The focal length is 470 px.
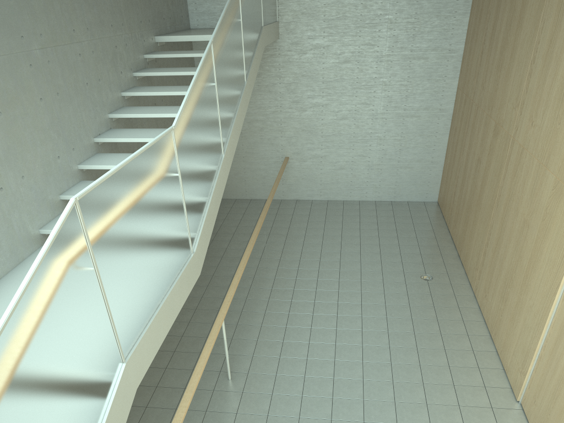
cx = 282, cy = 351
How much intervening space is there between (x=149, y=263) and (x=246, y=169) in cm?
711

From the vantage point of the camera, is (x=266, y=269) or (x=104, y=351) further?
(x=266, y=269)

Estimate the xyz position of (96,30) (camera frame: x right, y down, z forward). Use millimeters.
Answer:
(-2062, -3562, 5192)

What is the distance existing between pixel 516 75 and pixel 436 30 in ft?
10.8

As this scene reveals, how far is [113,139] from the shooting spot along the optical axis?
17.2 feet

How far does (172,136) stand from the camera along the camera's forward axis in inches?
137

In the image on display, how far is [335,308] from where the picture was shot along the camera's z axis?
251 inches

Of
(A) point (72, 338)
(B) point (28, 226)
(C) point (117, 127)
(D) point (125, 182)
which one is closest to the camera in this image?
(A) point (72, 338)

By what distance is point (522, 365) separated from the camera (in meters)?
4.72

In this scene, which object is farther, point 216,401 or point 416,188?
point 416,188

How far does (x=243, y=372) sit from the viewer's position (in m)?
5.34

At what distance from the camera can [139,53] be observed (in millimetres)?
6284

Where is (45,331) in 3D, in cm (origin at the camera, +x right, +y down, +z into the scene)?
(-105, -9, 208)

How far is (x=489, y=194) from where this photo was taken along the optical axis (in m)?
6.09

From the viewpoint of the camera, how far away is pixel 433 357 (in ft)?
17.9

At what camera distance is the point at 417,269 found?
7179 millimetres

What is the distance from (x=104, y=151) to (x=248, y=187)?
4.59 metres

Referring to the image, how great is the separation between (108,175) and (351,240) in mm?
6016

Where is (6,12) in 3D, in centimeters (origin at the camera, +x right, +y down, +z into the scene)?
(-226, -279, 384)

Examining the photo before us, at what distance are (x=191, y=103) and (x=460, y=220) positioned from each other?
514 cm

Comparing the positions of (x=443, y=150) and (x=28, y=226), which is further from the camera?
(x=443, y=150)

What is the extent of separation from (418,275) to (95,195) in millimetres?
5502

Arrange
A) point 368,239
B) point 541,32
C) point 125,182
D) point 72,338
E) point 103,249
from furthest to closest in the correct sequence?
point 368,239 > point 541,32 > point 125,182 > point 103,249 > point 72,338
